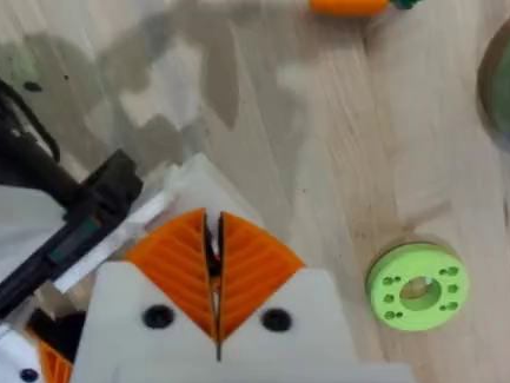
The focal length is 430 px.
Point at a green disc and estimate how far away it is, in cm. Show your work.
Pixel: (417, 281)
Opposite edges: (369, 295), (468, 278)
Apparent span = √((468 - 369)² + (295 - 278)²) = 100 px
Actual span ≈ 8.8 cm
Distance from the camera = focal length × actual span / apparent span = 430 × 8.8 / 100 = 37.8 cm
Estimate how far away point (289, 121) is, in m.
0.36
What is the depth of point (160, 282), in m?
0.16
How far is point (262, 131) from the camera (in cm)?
36.7
